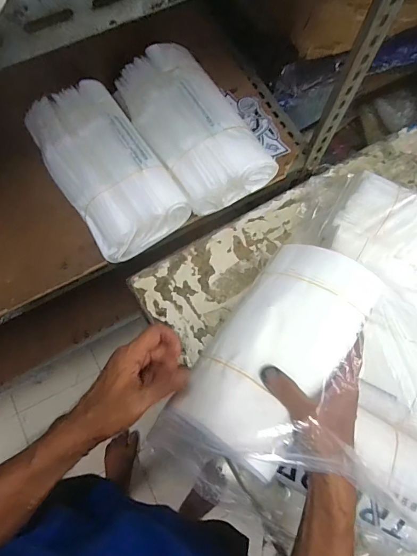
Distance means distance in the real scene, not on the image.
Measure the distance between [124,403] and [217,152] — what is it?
0.360m

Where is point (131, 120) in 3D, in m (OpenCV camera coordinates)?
(-0.121, -0.247, 0.605)

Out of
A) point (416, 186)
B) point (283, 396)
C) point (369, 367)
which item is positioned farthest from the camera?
point (416, 186)

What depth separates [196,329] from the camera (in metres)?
0.608

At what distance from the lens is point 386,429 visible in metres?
0.476

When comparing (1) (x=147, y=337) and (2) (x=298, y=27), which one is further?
(2) (x=298, y=27)

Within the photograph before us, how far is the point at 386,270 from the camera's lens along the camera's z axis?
532 mm

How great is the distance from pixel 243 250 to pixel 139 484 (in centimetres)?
93.0

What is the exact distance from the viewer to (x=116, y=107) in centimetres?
57.9

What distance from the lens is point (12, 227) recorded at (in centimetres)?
61.0

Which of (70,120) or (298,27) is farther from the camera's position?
(298,27)

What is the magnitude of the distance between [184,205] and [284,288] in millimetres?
200

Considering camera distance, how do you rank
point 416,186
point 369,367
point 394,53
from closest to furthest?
1. point 369,367
2. point 416,186
3. point 394,53

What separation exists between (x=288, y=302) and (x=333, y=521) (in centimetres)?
21.1

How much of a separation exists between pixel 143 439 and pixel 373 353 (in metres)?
0.955

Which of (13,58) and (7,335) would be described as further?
(7,335)

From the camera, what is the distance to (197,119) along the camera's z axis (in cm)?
55.1

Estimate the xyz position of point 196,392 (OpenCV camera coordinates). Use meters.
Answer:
(-0.013, 0.119, 0.400)

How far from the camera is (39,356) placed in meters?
0.969

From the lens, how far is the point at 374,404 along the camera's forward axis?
49.2 centimetres

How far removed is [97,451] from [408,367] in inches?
40.94

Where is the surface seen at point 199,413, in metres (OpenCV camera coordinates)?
(-0.009, 0.133, 0.379)

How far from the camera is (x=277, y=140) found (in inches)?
26.31
